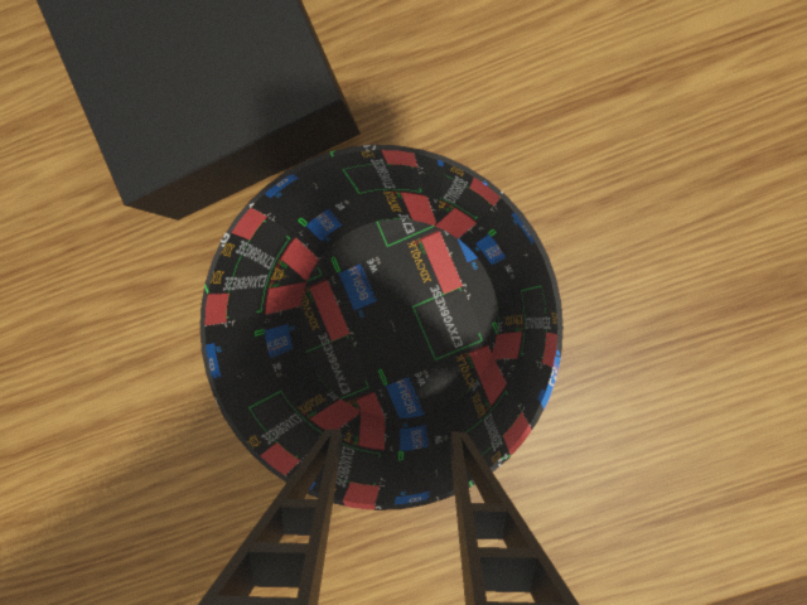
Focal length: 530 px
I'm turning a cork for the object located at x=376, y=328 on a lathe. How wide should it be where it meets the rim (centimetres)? About 12.9 cm
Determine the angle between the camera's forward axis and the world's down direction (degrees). About 5°
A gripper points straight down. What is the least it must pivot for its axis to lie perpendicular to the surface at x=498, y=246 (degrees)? About 78°
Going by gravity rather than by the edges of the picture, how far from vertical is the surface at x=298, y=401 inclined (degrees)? About 12°
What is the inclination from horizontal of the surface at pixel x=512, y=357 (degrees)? About 77°
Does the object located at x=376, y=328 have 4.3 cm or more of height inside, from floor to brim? Yep
